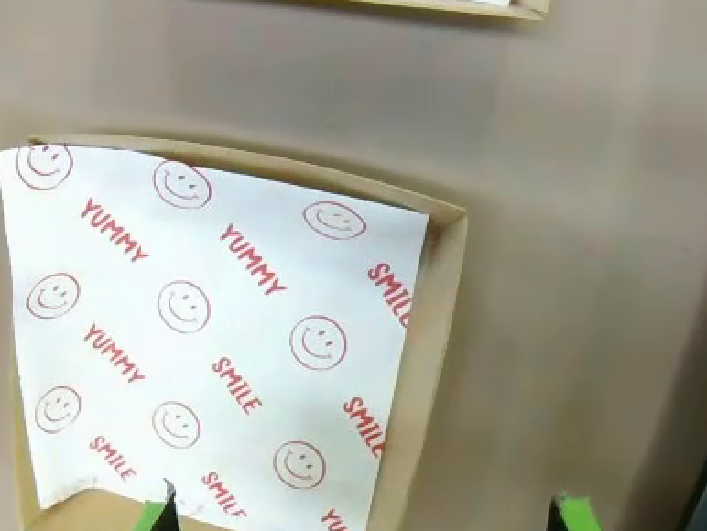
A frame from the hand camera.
(1) Tell me the distance from the viewpoint to the spot at (671, 196).
Solution: It's roughly 17.4 centimetres from the lens.
(2) What's the distance from my viewpoint to the spot at (623, 341)?
Solution: Around 18.1 centimetres.
(3) i need the depth for the spot at (372, 198)
Solution: 17.8 centimetres, roughly.
(4) Is the spot at (217, 517) at less than 10 centimetres from the camera? Yes or no?
Solution: no
